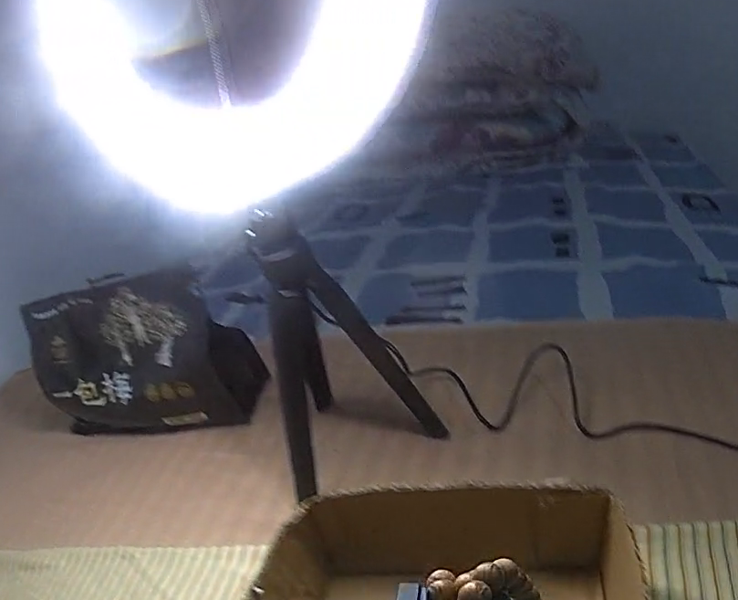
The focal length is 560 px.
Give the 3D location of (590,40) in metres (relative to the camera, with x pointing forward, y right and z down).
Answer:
(1.281, 0.530, -0.713)

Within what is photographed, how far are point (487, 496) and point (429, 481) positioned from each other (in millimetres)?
113

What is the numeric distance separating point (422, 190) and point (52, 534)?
828 mm

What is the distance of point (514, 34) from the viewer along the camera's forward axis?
911mm

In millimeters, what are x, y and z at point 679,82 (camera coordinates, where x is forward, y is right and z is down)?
(1260, 772, -635)

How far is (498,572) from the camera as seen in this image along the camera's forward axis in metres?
0.106

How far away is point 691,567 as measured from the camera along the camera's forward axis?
0.800ft

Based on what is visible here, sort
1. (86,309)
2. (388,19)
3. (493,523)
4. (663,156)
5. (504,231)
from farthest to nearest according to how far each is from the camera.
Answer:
(663,156)
(504,231)
(86,309)
(493,523)
(388,19)

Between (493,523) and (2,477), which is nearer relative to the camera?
(493,523)

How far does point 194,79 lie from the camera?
292 millimetres

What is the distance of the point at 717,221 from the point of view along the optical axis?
2.353ft

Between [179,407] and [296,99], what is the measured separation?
1.030 ft

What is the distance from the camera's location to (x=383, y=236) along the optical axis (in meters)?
0.848

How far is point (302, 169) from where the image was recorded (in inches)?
11.04

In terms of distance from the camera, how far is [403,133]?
3.498 ft

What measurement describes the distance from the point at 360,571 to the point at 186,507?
173 mm

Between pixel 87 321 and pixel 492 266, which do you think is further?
pixel 492 266

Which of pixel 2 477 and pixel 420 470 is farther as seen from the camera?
pixel 2 477

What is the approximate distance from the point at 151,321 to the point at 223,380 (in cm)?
8.2

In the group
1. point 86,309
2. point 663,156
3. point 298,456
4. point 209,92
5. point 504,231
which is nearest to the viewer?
point 209,92

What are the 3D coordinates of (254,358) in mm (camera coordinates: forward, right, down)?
(500, -104, 50)

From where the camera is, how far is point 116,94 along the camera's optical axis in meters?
0.315

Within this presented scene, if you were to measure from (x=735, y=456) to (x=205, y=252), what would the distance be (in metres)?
0.925
